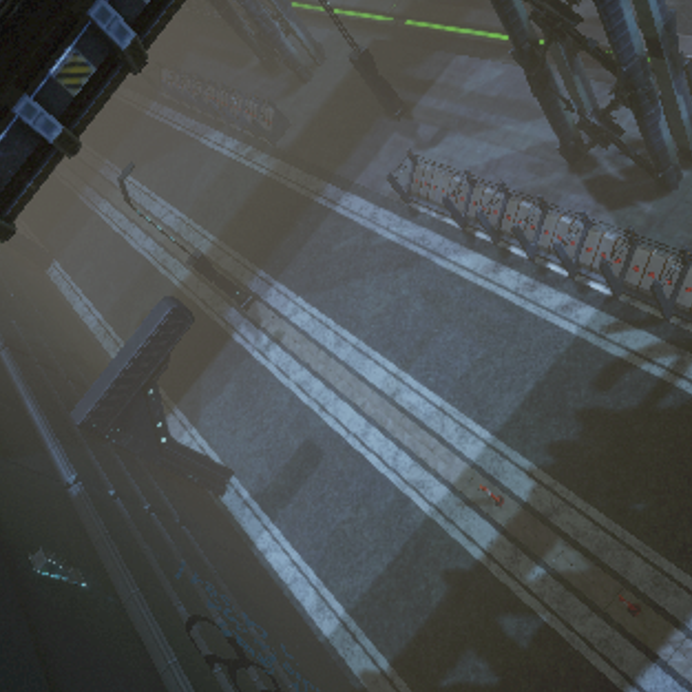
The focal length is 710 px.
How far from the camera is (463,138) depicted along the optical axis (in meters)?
20.6

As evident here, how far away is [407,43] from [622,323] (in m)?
15.2

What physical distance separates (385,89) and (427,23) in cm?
558

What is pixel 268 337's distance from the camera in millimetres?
21166

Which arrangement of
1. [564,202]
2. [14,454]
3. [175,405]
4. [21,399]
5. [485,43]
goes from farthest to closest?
1. [485,43]
2. [175,405]
3. [564,202]
4. [21,399]
5. [14,454]

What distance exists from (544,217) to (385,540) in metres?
8.21

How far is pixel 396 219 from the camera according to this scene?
2049cm

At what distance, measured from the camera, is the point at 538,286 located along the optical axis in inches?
658

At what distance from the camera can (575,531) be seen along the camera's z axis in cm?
1350

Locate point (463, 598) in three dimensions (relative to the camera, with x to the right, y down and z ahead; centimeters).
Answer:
(233, 509, 1401)

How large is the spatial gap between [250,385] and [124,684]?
40.1ft

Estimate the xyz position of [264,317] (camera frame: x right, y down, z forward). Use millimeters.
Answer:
(-2535, -825, 21637)

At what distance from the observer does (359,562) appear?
1569cm

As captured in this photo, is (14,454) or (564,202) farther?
(564,202)

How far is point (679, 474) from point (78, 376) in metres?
15.1

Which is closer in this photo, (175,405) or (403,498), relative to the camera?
(403,498)

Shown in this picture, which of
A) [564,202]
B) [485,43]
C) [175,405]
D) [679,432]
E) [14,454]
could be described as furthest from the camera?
[485,43]

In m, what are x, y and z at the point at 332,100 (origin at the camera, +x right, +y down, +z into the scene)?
(-0.51, -8.47, 25.26)

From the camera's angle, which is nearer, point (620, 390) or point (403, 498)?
point (620, 390)

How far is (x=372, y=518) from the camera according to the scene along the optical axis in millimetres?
16077

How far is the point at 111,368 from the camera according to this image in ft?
52.0

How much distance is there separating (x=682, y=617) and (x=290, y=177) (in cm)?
1789

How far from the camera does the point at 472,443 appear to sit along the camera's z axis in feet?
51.3
